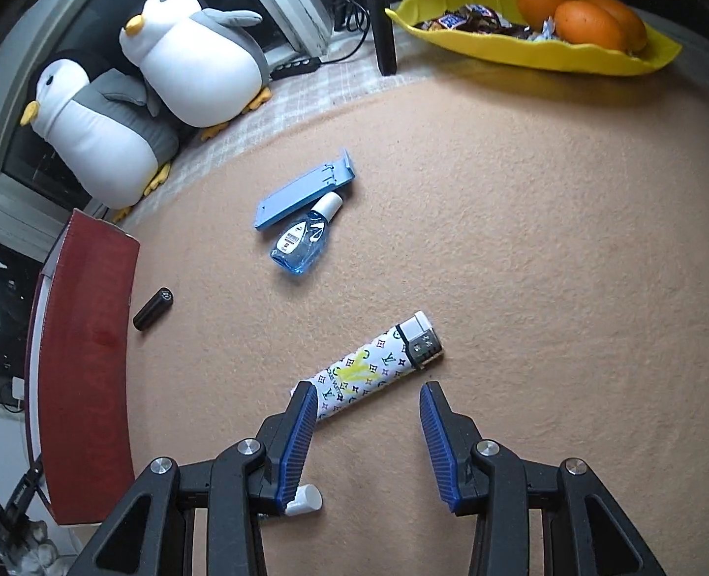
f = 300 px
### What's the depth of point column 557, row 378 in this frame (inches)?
4.4 inches

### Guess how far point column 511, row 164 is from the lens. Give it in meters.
0.156 meters

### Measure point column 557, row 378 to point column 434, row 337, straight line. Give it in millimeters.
64 millimeters

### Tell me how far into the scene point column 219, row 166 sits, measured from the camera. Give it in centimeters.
27.6 centimeters

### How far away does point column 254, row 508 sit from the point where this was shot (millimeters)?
59 millimeters

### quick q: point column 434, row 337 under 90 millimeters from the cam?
No

